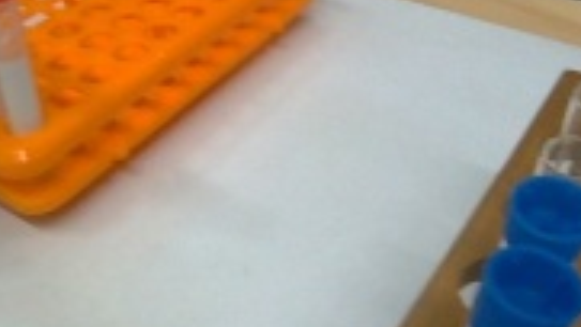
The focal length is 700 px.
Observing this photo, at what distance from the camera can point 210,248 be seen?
0.30 meters

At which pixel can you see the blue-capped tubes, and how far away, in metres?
(524, 309), 0.126 metres

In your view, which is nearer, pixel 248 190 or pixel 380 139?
pixel 248 190

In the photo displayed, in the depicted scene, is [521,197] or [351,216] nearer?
[521,197]

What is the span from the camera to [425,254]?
0.30 metres

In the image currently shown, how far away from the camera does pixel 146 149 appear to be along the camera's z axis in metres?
0.35

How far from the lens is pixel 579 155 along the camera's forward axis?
18.5 cm

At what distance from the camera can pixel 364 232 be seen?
12.01 inches

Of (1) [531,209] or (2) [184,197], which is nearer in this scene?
(1) [531,209]

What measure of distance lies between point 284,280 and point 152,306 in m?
0.05

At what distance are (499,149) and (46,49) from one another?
0.740ft

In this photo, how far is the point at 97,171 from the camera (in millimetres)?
309

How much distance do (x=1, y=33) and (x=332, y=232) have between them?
0.16 meters

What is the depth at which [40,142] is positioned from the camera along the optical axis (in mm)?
276

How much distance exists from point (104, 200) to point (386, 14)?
8.85 inches

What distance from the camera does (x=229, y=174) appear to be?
33.4cm

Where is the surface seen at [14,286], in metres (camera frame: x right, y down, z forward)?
(-0.115, 0.051, 0.278)

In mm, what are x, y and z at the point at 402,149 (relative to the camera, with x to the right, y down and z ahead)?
(53, -7, 348)
